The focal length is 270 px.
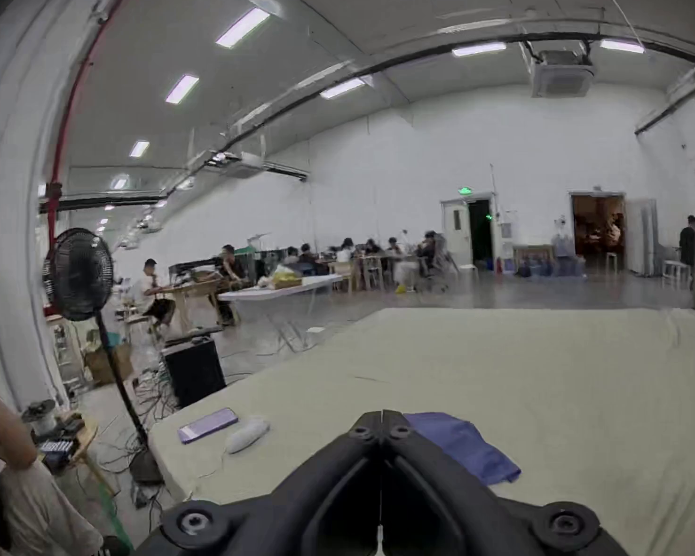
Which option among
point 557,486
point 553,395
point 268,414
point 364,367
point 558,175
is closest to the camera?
point 557,486

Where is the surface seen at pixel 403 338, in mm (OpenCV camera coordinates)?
(220, 241, 1032)

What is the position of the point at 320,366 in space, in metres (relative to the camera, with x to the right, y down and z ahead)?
(-0.096, 0.300, 0.881)

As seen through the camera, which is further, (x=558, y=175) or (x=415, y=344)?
(x=558, y=175)

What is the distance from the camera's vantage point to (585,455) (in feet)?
0.86

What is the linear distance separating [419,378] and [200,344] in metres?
1.45

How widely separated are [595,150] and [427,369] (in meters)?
7.13

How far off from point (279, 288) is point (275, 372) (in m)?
0.48

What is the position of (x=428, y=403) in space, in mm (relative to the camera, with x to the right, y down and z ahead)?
(187, 298, 566)

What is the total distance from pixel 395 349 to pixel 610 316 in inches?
39.06

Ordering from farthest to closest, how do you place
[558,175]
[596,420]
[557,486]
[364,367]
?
[558,175] → [364,367] → [596,420] → [557,486]

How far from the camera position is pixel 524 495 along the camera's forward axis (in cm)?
25.0

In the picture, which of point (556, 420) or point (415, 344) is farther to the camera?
point (415, 344)

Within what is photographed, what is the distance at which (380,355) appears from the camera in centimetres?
90.2

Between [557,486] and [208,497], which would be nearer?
[557,486]

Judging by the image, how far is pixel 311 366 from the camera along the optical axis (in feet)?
2.93

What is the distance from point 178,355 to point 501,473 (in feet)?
5.67

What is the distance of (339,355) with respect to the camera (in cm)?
95.8

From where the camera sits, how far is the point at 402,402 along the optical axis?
1.946 feet

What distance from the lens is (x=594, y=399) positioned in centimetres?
38.3

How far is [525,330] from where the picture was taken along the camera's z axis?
0.87m

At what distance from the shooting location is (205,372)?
1554mm

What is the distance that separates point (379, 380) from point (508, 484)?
47.4cm
